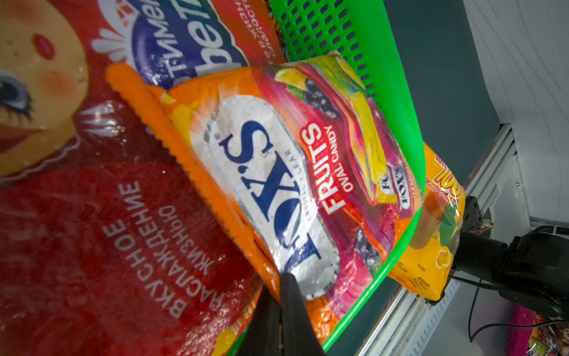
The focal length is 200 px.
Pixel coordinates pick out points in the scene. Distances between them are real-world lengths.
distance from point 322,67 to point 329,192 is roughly 66 millimeters
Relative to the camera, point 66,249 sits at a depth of 73 millimeters.
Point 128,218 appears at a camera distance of 83 millimeters.
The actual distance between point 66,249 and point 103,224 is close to 12 millimeters.
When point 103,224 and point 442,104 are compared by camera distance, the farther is point 442,104.
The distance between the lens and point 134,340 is 80 millimeters.
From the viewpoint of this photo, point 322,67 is 112 millimeters away.
